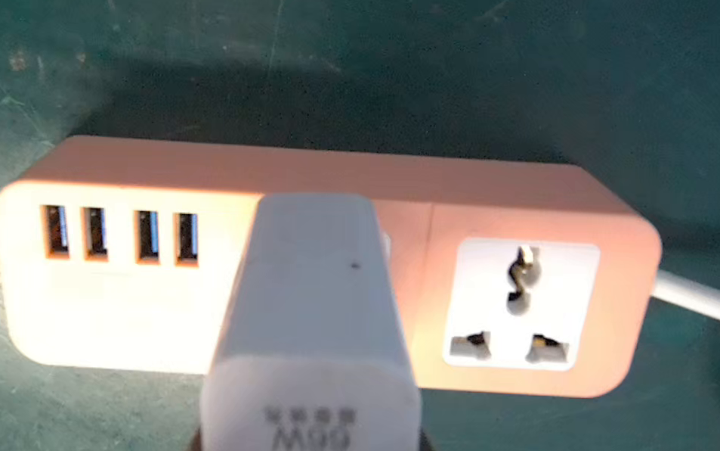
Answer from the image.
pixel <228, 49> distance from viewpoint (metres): 0.13
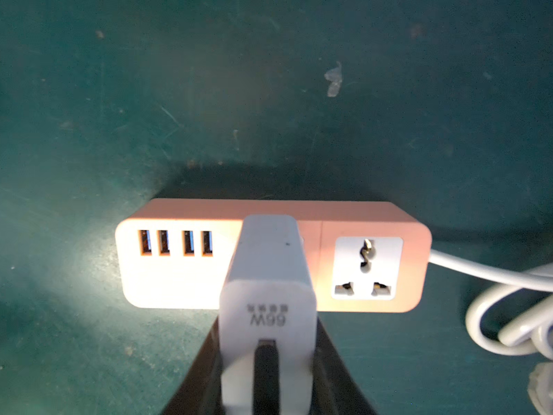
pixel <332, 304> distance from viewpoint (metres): 0.13
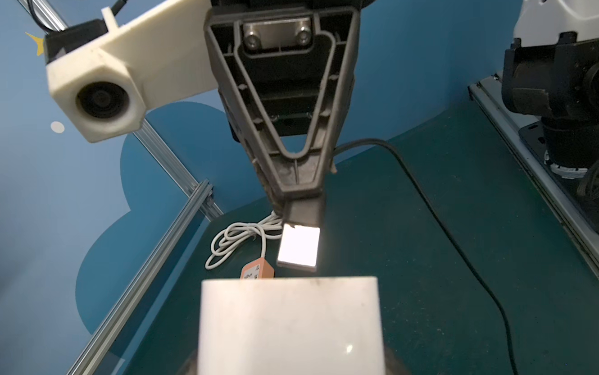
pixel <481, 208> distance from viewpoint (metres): 0.39
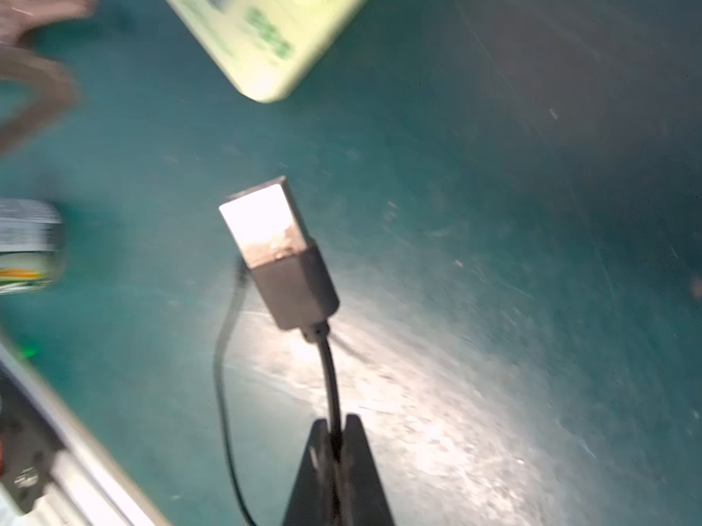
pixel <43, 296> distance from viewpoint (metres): 0.33
